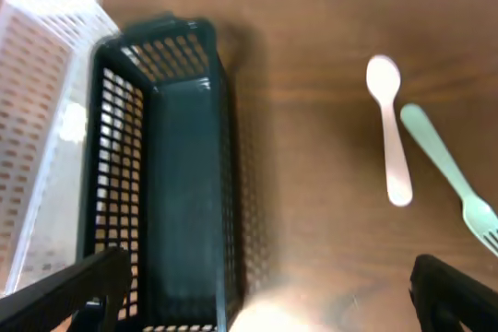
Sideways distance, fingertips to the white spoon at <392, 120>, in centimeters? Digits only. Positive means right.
12.4

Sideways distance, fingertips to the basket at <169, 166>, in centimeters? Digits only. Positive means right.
-11.3

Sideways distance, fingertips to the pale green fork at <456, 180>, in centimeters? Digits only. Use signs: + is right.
17.5

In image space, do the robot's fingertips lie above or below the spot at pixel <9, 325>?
Above.

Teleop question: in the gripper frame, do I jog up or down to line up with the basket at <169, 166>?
down

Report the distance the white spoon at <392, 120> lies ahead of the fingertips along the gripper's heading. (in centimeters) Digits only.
22.4

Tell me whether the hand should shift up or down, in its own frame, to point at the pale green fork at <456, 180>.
down

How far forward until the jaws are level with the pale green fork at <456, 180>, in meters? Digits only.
0.177

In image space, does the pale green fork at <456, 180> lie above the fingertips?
Yes.

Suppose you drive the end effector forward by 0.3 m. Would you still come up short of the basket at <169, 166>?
No.

